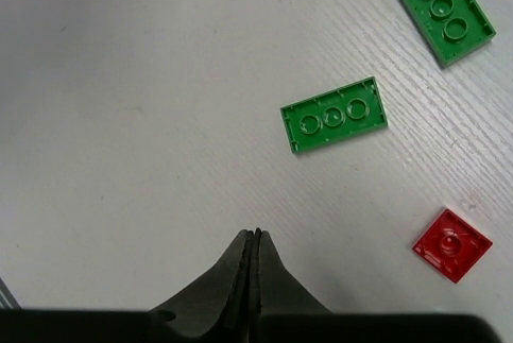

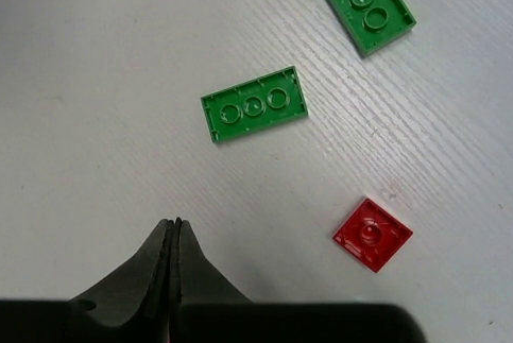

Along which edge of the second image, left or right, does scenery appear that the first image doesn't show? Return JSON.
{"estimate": "right"}
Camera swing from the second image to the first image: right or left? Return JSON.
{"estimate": "left"}
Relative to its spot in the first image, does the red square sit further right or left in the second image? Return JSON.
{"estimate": "left"}
